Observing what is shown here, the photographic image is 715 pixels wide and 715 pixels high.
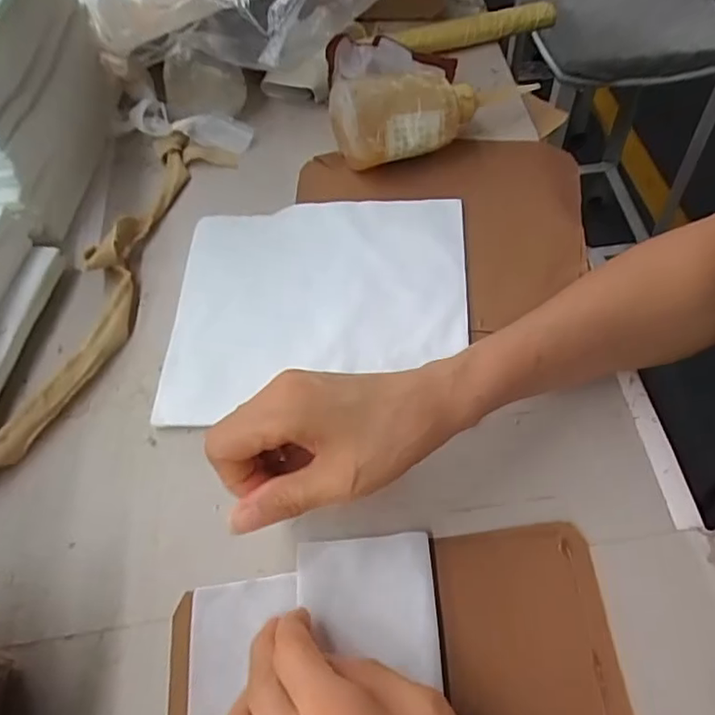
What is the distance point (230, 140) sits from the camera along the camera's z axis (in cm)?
52.1

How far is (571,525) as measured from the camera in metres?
0.312

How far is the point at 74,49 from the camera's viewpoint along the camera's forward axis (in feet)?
1.669

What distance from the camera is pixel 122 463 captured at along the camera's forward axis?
37.0 cm

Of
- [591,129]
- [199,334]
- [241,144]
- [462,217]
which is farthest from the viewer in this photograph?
[591,129]

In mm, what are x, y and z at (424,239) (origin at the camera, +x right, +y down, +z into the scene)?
(52, -89, 437)

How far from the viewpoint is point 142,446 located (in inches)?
14.77

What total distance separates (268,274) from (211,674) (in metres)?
0.257

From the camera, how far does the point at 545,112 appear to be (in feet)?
1.692

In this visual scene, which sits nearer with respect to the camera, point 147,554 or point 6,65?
point 147,554

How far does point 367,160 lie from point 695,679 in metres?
0.407

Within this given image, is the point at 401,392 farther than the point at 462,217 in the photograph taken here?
No

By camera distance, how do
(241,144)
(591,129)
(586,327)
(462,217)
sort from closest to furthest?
(586,327), (462,217), (241,144), (591,129)

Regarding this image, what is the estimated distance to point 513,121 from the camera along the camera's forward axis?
51.6 centimetres

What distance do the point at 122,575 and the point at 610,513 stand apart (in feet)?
0.901

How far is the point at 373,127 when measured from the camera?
1.480 feet

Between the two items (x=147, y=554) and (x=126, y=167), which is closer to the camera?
(x=147, y=554)

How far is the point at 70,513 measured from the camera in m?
0.357

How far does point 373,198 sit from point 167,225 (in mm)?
164

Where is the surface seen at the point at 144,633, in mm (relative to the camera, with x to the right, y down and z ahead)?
(-110, 145, 314)

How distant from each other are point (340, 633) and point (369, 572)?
0.033 m

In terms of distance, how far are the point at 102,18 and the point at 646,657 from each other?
2.392ft

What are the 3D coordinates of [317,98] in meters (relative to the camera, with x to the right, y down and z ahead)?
(-0.034, -0.235, 0.542)
